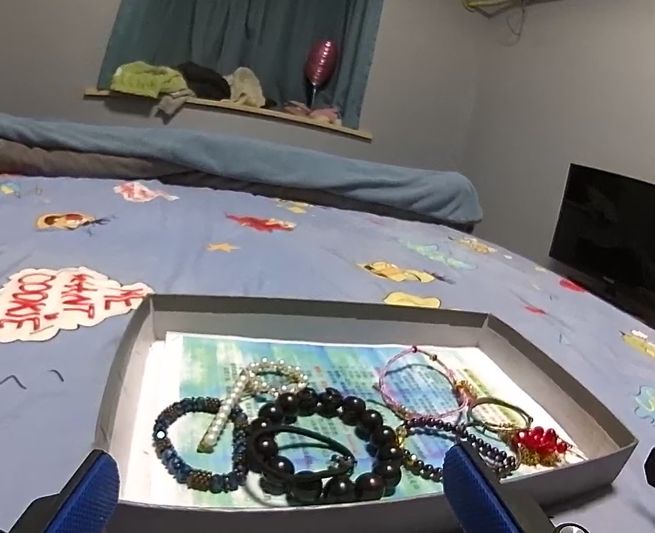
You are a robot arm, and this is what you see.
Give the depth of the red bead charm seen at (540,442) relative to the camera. 0.7 ft.
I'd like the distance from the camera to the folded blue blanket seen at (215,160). 3.5 ft.
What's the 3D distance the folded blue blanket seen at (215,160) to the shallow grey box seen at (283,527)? 3.5 ft.
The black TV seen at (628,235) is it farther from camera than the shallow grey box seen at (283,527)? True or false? True.
